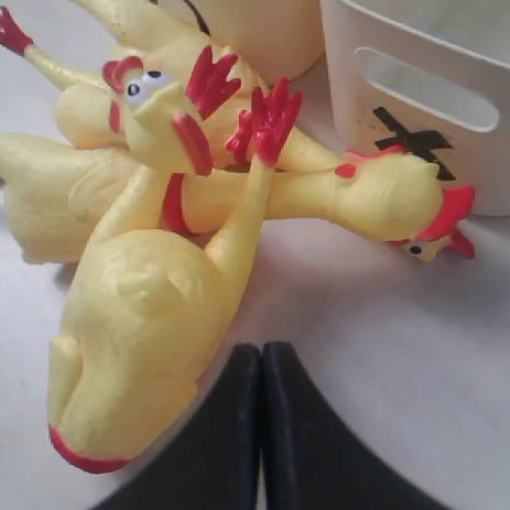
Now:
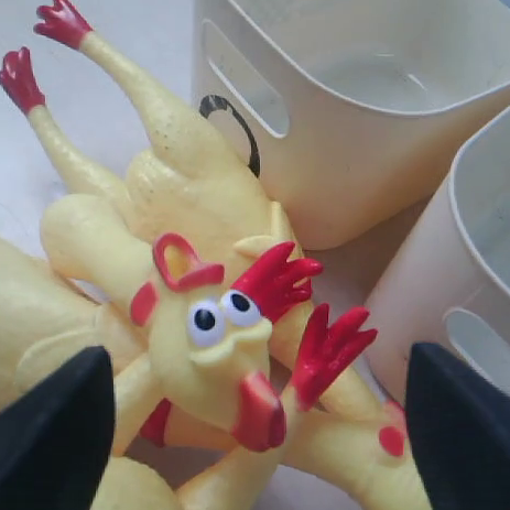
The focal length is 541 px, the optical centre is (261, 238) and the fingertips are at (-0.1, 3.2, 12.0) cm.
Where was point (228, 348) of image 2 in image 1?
[153, 101]
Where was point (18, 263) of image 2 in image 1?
[46, 144]
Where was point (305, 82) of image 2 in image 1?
out of view
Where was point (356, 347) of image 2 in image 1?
[291, 110]
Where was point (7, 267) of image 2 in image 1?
[39, 146]
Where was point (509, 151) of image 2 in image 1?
out of view
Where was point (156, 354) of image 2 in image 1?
[127, 136]
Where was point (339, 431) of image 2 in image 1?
[305, 178]
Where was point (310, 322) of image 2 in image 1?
[252, 105]
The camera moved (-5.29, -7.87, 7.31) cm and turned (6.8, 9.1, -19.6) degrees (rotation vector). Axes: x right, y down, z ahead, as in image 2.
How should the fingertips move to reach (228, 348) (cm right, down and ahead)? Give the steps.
Same point in image 1: (153, 101)
Lens distortion: small
Without the rotation = (153, 101) rotated by (-6.8, -9.1, 19.6) degrees = (109, 120)
Disparity in y = 120 − 348 = -228 px
Pixels from centre = 120 − 238 = -118 px
Depth = (focal length × move down − pixels from centre × move ahead) ÷ disparity = (541 × (-7.87) − (-118) × 7.31) ÷ (-228) = (-4257.67 − (-862.58)) ÷ (-228) = -3395.09 ÷ (-228) = 14.9 cm
Right of the camera = (x − centre x) × depth ÷ focal length = (228 − 261) × 14.9 ÷ 541 = -0.9 cm
Down from the camera = (y − centre y) × depth ÷ focal length = (348 − 238) × 14.9 ÷ 541 = 3.0 cm
From the fingertips = (right, down, depth) − fingertips = (-0.9, 3.0, 14.9) − (-0.1, 3.2, 12.0) = (-0.8, -0.2, 2.9) cm
If I closed now, would that point be between the fingertips? no
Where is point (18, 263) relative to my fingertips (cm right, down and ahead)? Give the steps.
Same point in image 1: (46, 144)
Lens distortion: small
Without the rotation = (46, 144) rotated by (-6.8, -9.1, 19.6) degrees = (-16, 119)
Disparity in y = 119 − 263 = -144 px
Pixels from centre = 119 − 238 = -119 px
Depth = (focal length × move down − pixels from centre × move ahead) ÷ disparity = (541 × (-7.87) − (-119) × 7.31) ÷ (-144) = (-4257.67 − (-869.89)) ÷ (-144) = -3387.78 ÷ (-144) = 23.5 cm
Right of the camera = (x − centre x) × depth ÷ focal length = (18 − 261) × 23.5 ÷ 541 = -10.6 cm
Down from the camera = (y − centre y) × depth ÷ focal length = (263 − 238) × 23.5 ÷ 541 = 1.1 cm
From the fingertips = (right, down, depth) − fingertips = (-10.6, 1.1, 23.5) − (-0.1, 3.2, 12.0) = (-10.5, -2.1, 11.5) cm
If I closed now, would that point be between the fingertips? no
